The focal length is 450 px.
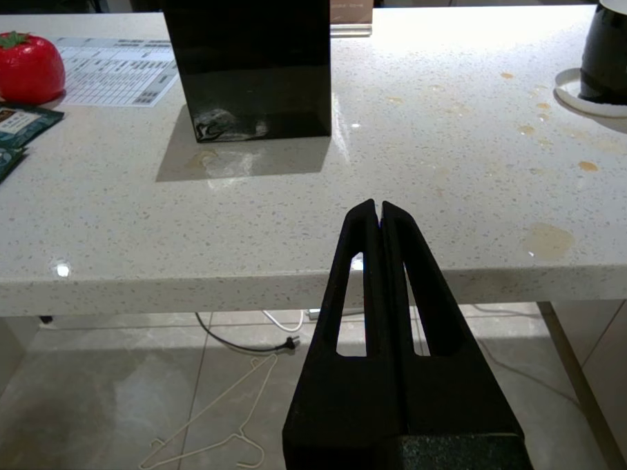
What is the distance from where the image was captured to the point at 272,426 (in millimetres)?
1102

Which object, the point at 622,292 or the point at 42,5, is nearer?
the point at 622,292

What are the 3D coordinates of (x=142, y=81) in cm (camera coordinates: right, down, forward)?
(-21.0, -19.0, 56.7)

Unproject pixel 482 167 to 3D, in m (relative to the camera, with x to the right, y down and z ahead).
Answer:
(0.155, -0.062, 0.403)

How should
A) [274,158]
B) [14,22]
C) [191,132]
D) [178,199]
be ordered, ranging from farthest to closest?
1. [14,22]
2. [191,132]
3. [274,158]
4. [178,199]

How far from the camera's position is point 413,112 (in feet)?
1.585

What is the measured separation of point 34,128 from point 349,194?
1.097 ft

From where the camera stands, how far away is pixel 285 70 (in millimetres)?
401

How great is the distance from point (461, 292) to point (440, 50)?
0.416 meters

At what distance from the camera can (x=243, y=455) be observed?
1.061 meters

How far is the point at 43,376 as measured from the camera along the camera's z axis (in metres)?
1.243

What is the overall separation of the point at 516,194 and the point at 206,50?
290 millimetres

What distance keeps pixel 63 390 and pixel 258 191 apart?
1114 millimetres

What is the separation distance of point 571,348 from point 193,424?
1.000 m

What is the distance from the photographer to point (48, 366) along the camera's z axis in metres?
1.263

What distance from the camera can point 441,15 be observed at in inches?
28.39

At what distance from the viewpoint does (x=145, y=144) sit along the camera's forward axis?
45.4cm

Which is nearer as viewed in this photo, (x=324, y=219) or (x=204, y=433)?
(x=324, y=219)

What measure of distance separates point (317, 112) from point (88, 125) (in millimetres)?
249

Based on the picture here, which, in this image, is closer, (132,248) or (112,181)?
(132,248)

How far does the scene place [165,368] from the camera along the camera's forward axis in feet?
4.062

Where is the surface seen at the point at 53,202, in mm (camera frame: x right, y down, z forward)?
(-219, -27, 390)

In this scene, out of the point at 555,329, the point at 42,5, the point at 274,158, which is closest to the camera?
the point at 274,158
